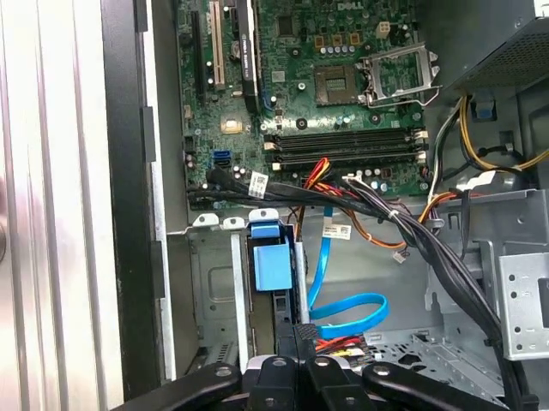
The camera is separated from the point at (451, 30) by 29.6 centimeters.
The camera is separated from the point at (70, 283) by 35.4 centimeters.
The camera is separated from the point at (67, 85) by 36.5 centimeters.
